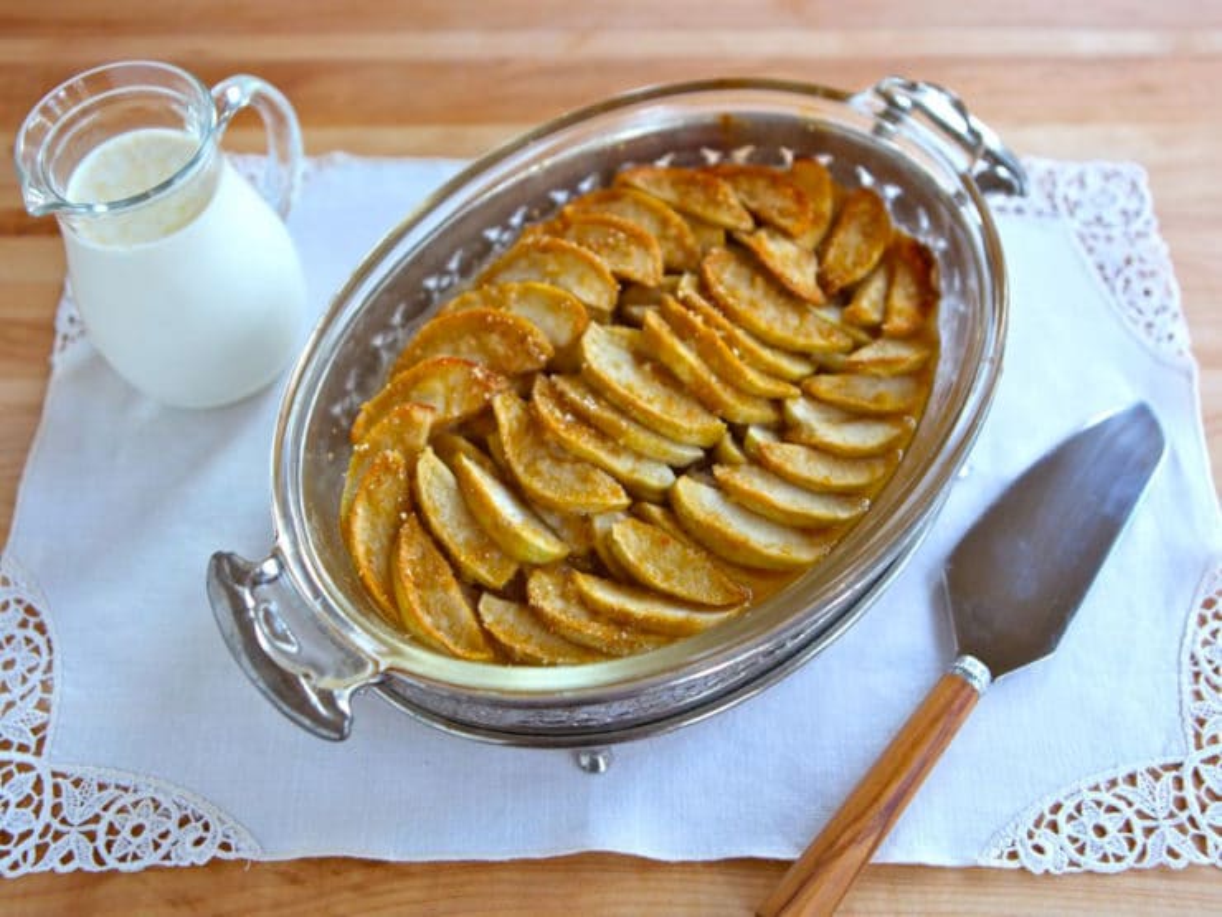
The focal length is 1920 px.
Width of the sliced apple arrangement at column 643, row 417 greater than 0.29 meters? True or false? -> False
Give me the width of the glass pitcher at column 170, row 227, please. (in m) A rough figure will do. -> ~0.10 meters
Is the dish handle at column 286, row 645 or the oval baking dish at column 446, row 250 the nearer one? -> The dish handle
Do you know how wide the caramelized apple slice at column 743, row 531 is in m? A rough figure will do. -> ~0.02 meters
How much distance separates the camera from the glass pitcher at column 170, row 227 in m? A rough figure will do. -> ~0.74 meters
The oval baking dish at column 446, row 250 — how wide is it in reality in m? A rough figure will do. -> ~0.22 meters
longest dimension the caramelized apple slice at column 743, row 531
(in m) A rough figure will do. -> ~0.06 meters
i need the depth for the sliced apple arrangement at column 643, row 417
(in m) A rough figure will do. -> ~0.71 meters
